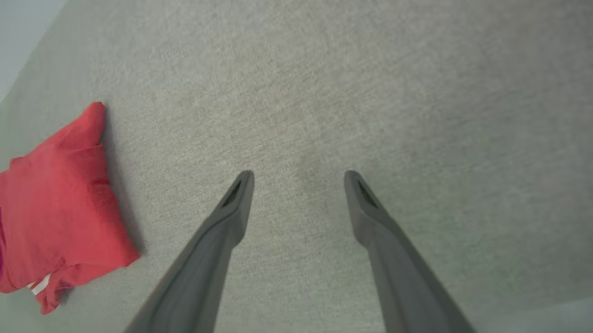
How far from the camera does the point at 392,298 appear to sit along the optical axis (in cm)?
5.8

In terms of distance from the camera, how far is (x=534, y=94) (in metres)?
0.096

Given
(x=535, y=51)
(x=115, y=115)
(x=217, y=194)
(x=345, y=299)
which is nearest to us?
(x=535, y=51)

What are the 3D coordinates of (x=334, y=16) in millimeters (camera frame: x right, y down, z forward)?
(23, -87, 132)

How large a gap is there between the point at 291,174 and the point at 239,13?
11.8 centimetres

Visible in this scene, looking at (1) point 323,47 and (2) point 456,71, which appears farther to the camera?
(1) point 323,47

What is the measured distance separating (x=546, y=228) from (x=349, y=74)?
0.391 feet

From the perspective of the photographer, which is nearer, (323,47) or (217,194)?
(323,47)

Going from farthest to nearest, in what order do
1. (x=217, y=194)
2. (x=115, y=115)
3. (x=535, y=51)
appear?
1. (x=115, y=115)
2. (x=217, y=194)
3. (x=535, y=51)

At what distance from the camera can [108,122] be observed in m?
0.207

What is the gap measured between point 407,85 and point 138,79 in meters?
0.210

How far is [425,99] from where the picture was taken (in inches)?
4.50

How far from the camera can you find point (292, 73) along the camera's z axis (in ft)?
0.460

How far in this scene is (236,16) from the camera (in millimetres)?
157

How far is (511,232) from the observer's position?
10.1cm

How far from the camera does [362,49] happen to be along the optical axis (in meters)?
0.126

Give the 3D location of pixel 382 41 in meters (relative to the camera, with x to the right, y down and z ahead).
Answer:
(0.048, -0.067, 0.122)

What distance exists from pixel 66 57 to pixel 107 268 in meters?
0.258

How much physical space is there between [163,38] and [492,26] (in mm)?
221

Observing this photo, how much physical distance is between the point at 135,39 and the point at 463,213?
280 millimetres

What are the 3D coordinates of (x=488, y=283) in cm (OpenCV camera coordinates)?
(9.3, 5.8, 10.5)

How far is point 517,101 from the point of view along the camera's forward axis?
9.9 centimetres

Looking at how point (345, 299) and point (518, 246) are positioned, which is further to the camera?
point (345, 299)
